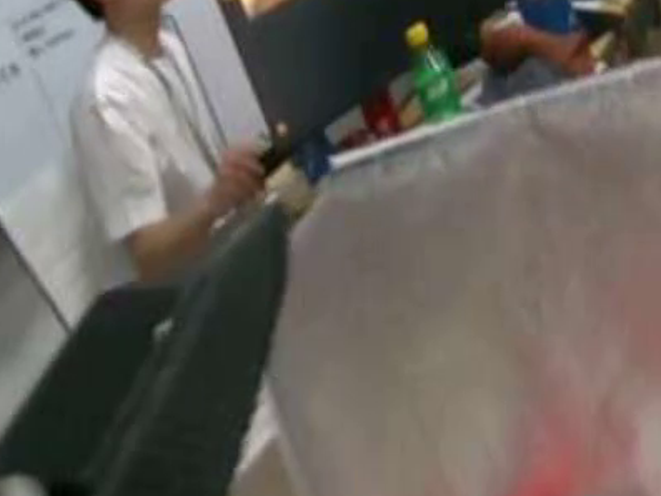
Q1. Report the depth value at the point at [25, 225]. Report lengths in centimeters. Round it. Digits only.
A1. 182

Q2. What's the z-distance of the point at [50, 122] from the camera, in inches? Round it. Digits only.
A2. 101

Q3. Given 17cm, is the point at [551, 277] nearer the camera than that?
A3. No

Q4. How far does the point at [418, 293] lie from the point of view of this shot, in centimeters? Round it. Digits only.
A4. 38

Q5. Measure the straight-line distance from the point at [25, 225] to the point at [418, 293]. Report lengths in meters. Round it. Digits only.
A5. 1.58

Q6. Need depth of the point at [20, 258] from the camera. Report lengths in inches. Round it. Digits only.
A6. 72

